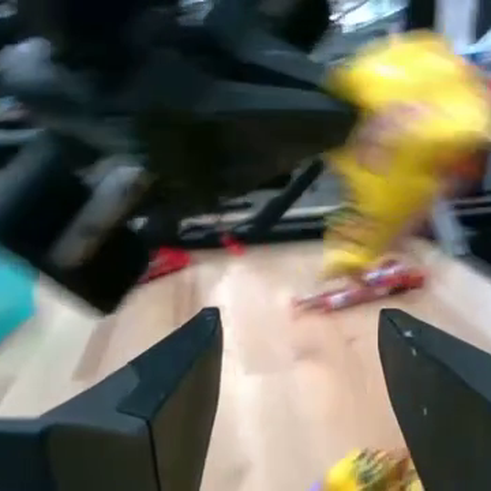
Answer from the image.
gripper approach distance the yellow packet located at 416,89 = 4.4 cm
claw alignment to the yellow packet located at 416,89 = right: 3.6 cm; up: 5.5 cm
